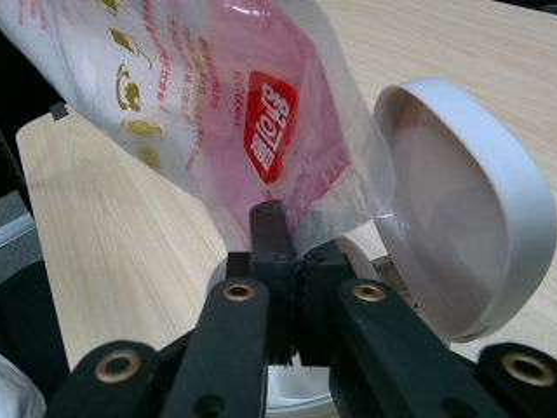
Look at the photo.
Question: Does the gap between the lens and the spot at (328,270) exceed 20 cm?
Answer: no

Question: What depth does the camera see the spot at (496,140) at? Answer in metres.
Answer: 0.093

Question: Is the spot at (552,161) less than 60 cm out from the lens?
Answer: yes

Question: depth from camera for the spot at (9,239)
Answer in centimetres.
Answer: 124.4

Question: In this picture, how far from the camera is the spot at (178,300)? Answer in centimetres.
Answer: 28.3

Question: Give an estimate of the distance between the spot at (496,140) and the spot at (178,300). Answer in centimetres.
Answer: 24.5

